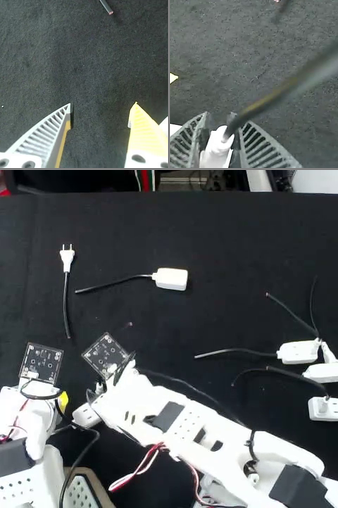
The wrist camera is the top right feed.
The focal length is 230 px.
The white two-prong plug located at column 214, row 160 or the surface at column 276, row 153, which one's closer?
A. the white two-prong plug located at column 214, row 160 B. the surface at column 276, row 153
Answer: B
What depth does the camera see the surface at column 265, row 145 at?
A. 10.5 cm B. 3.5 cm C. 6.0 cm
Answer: A
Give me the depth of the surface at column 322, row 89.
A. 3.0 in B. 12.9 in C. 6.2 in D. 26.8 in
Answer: C
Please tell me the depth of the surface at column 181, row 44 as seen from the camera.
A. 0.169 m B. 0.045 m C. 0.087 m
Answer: A
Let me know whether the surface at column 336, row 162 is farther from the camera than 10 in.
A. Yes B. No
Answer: B
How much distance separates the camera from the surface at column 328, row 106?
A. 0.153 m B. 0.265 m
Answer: A
